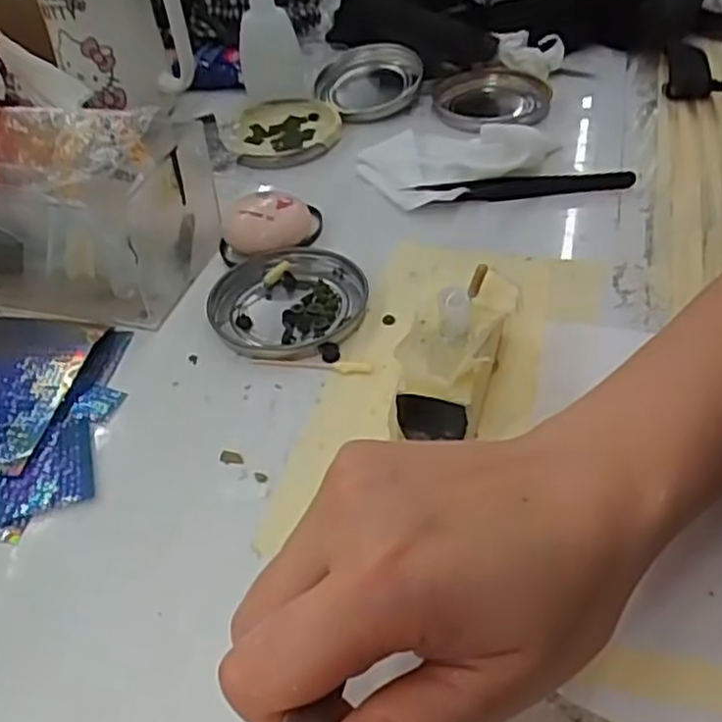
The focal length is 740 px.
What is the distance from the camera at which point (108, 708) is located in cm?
23.6

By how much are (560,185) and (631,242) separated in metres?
0.06

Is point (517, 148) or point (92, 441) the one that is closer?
point (92, 441)

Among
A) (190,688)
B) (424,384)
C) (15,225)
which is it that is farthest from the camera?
(15,225)

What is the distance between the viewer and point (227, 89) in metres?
0.57

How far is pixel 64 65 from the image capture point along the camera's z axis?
0.51 metres

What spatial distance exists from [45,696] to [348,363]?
180 mm

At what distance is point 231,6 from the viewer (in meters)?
0.59

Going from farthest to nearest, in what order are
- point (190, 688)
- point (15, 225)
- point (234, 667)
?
point (15, 225), point (190, 688), point (234, 667)

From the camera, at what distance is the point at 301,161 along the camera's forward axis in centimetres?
48.8

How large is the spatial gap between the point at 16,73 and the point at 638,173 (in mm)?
392

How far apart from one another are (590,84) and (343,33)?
0.18 m

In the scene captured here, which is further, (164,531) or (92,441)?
(92,441)

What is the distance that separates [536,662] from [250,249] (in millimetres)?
282

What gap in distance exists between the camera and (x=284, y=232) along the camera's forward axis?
0.40m

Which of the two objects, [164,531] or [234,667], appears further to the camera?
[164,531]

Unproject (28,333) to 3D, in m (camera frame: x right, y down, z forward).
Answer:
(-0.174, -0.015, 0.382)

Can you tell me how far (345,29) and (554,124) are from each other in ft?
0.59

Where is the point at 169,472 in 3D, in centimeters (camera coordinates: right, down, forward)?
(-8.0, 4.7, 30.7)

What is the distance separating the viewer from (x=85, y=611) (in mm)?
261

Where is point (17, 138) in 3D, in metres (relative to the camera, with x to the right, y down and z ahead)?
(-0.192, -0.124, 0.409)

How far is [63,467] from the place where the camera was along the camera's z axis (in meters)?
0.31

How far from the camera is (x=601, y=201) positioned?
1.403 ft
